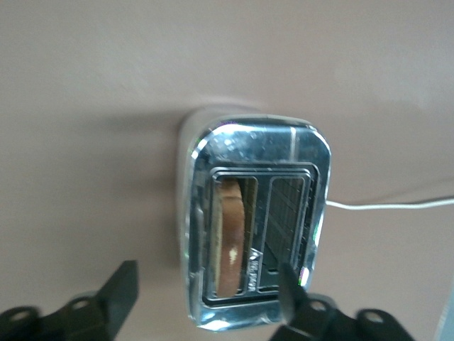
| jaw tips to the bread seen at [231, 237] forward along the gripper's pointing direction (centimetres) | 7 |
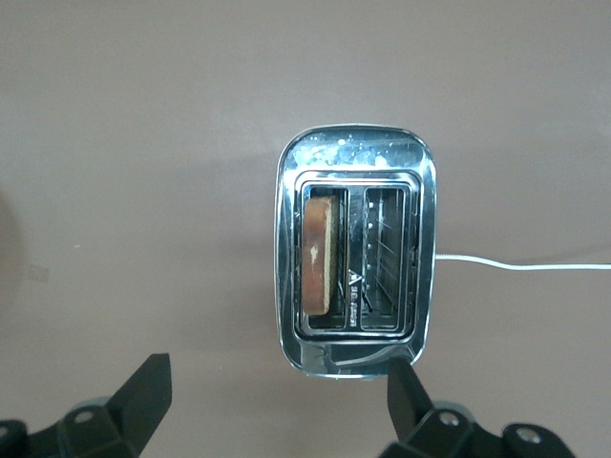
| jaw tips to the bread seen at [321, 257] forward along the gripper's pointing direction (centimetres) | 14 |
